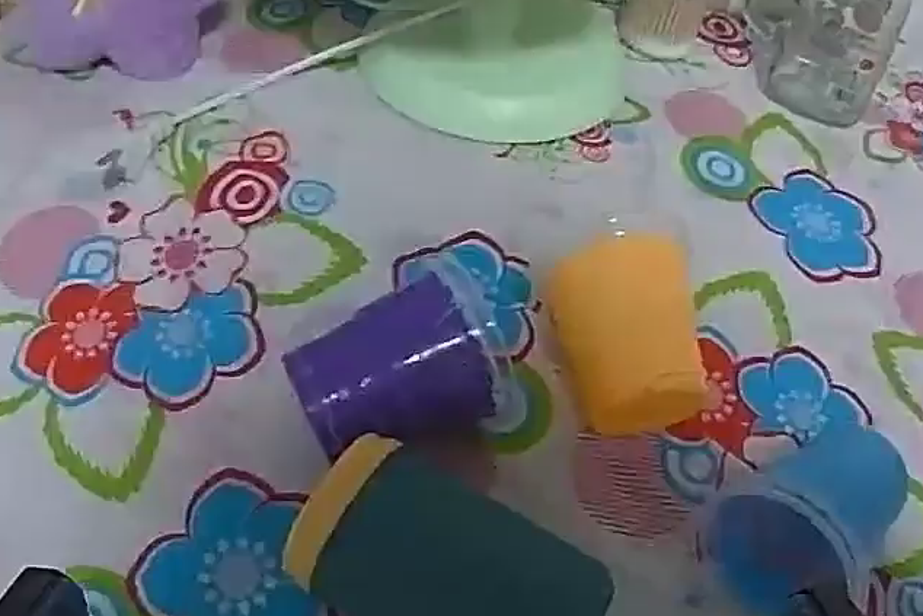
<question>If the arm must grab whichever item is horizontally nearer the right edge of the image, which does it take, the orange cup at (620,294) or the blue cup at (839,492)?</question>
<answer>The blue cup.</answer>
<question>Placing cropped thumbnails of the orange cup at (620,294) and the blue cup at (839,492) side by side in their original left-to-right order, which would be at the right end, the blue cup at (839,492) or the orange cup at (620,294)?</question>
<answer>The blue cup.</answer>
